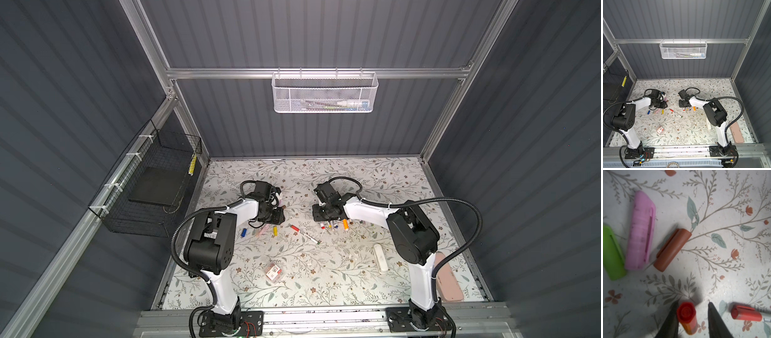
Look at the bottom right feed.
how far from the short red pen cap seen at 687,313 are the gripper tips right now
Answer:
The Euclidean distance from the gripper fingertips to the short red pen cap seen at 687,313 is 1.6 centimeters.
